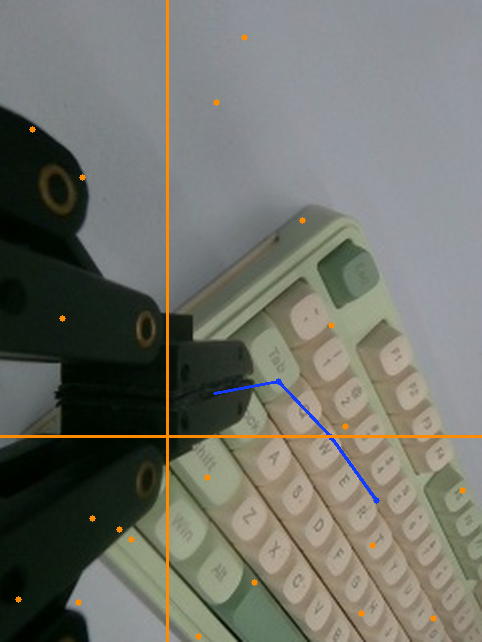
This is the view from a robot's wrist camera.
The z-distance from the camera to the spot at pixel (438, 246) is 253 mm.
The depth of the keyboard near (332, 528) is 168 mm.
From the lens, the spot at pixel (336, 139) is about 204 mm away.
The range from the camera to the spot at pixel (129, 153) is 148 mm.
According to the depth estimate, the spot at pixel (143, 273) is 152 mm from the camera.
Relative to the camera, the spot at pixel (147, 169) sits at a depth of 152 mm.
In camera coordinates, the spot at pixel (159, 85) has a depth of 154 mm.
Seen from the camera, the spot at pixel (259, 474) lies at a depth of 146 mm.
